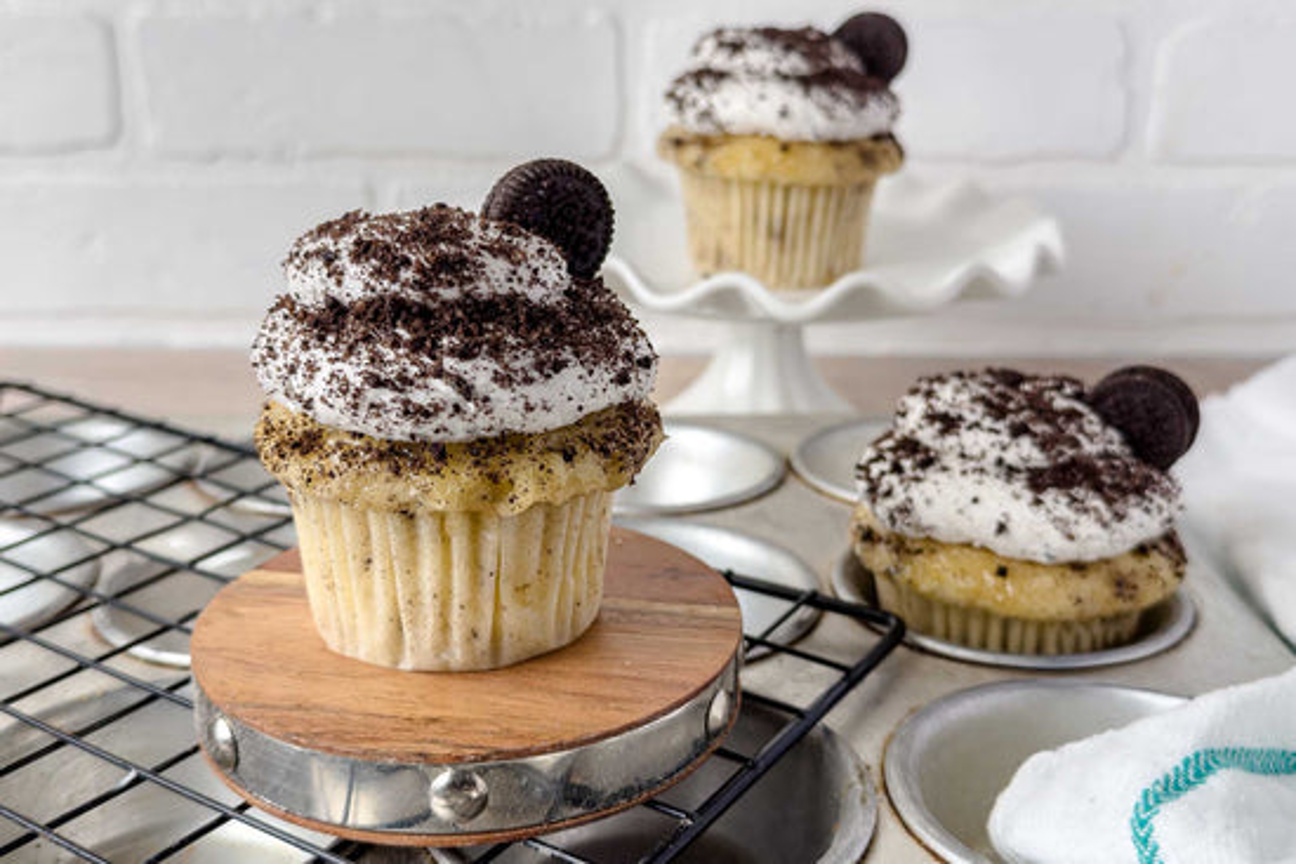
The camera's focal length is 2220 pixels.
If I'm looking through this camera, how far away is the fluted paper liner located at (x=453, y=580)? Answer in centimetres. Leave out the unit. 43
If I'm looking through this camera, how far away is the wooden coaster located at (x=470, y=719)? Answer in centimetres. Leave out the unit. 41
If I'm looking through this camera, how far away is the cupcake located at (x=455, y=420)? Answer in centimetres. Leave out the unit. 40
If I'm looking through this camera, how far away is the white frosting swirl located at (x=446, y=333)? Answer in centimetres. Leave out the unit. 41
